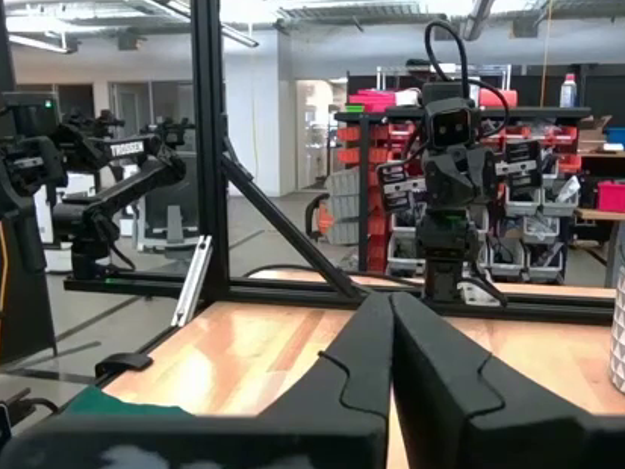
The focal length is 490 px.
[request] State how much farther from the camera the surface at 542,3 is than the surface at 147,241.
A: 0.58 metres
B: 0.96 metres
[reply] B
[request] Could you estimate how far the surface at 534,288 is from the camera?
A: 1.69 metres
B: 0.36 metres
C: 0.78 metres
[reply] C
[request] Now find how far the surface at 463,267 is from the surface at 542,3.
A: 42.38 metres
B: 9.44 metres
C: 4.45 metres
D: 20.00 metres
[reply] C
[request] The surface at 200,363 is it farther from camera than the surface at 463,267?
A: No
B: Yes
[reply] A
